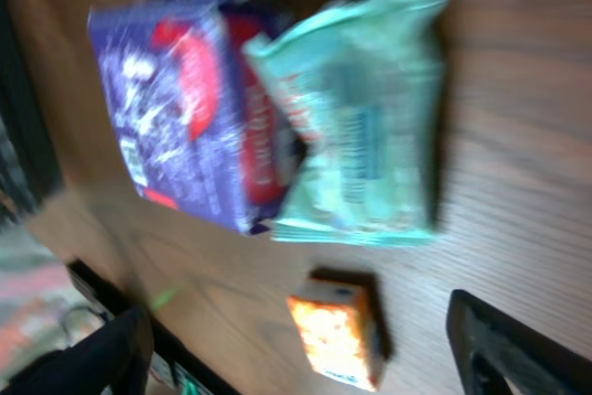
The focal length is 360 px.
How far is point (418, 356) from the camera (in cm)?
23.7
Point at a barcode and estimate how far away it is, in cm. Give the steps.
Location: (128, 145)
Edge pixels: (126, 140), (140, 183)
Span in pixels = √((140 − 126)² + (183 − 140)²) = 45 px
Actual span ≈ 3.1 cm
Distance from the camera = focal length × actual span ÷ span in pixels = 360 × 3.1 ÷ 45 = 24.8 cm
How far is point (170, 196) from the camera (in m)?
0.230
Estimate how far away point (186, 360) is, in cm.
49.0
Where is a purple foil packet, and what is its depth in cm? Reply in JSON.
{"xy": [206, 137], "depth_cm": 18.2}
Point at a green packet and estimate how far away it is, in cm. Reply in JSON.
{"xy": [348, 70], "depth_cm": 13.9}
